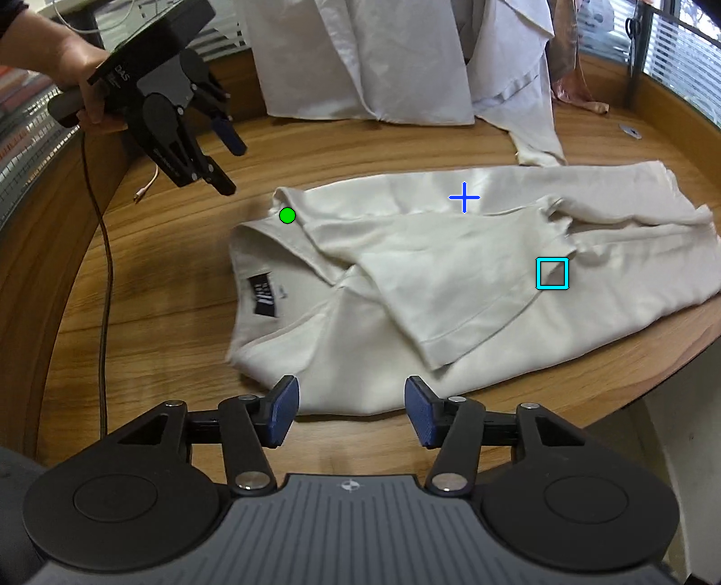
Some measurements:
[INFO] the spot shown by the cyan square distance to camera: 10.8 in.
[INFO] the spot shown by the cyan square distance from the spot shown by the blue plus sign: 5.1 in.
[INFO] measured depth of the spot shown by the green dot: 13.6 in.
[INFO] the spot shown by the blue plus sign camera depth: 13.6 in.
